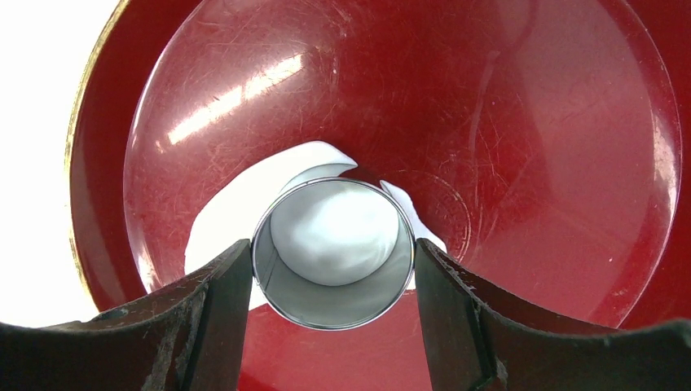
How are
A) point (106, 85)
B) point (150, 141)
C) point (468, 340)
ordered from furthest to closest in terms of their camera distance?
1. point (150, 141)
2. point (106, 85)
3. point (468, 340)

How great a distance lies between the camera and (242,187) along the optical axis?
0.562ft

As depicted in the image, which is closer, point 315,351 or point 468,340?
point 468,340

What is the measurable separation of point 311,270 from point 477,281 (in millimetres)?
102

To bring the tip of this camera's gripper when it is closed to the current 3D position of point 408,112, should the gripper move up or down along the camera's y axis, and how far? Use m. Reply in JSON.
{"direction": "up", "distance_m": 0.060}

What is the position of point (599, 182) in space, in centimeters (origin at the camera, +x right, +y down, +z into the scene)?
(12.7, -0.8, 17.4)

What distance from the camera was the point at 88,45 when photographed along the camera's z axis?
15.2cm

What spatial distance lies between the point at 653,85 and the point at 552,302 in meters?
0.119

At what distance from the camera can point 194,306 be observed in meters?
0.081

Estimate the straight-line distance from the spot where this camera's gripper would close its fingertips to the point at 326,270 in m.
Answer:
0.039

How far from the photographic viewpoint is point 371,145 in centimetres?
16.7

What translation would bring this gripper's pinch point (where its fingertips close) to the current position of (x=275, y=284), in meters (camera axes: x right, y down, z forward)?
(-0.029, 0.020, 0.014)

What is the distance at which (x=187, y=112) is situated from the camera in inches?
6.35

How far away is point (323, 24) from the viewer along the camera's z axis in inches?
5.91

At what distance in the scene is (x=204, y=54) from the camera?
0.153 metres

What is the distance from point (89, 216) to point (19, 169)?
0.155 feet

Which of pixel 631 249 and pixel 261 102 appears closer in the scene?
pixel 261 102

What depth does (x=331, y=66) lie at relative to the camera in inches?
6.13

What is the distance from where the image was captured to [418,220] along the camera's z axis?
178mm

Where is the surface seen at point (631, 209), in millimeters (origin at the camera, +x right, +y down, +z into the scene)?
(146, 6, 179)

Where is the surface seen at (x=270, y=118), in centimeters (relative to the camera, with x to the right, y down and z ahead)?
(-3.5, -3.7, 16.3)

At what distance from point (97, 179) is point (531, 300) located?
23.0cm

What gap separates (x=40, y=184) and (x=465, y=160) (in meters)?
0.210

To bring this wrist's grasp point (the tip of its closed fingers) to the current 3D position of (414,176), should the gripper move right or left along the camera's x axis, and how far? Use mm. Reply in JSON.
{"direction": "right", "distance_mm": 37}

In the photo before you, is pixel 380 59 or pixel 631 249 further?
pixel 631 249

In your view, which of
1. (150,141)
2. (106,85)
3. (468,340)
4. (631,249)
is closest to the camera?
(468,340)

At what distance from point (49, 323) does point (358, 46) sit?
0.233m
